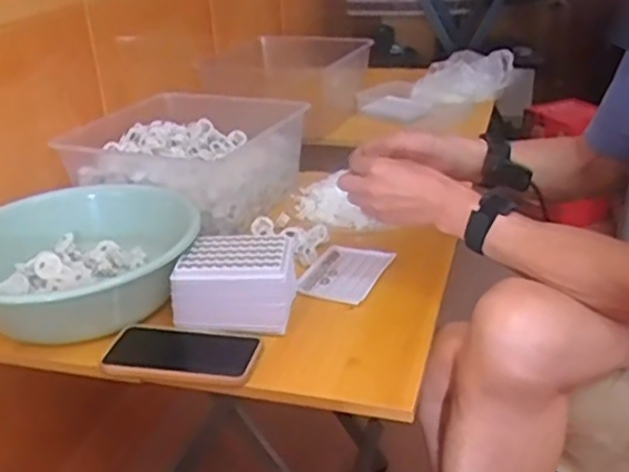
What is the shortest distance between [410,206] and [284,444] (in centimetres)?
64.6

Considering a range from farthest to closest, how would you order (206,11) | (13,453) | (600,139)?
1. (206,11)
2. (13,453)
3. (600,139)

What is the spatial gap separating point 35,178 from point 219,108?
0.31 meters

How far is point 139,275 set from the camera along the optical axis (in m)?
0.81

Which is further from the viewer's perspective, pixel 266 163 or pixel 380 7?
pixel 380 7

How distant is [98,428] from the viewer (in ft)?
3.53

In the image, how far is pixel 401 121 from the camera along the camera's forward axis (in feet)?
4.54

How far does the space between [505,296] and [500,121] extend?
1.47 metres

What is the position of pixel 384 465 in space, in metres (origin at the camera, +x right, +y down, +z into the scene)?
(0.122, 0.401, 1.227)

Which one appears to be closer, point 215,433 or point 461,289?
point 461,289

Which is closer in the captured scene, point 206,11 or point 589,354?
point 589,354

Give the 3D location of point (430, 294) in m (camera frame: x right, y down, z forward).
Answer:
(0.132, 0.067, 0.802)

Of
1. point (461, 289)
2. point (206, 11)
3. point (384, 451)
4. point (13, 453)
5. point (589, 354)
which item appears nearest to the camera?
point (589, 354)

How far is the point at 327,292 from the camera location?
0.86 metres

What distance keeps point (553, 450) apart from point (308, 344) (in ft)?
0.93

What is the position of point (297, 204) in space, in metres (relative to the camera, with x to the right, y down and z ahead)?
(-0.025, -0.049, 1.082)

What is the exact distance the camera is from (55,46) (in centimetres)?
99.0

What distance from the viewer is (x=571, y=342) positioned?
2.254ft

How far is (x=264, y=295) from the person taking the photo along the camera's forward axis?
2.520 ft

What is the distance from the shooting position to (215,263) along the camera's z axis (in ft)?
2.59

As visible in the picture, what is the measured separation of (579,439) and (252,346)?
1.211ft

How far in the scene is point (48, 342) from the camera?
0.82 m

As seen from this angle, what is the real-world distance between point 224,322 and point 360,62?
2.433 feet
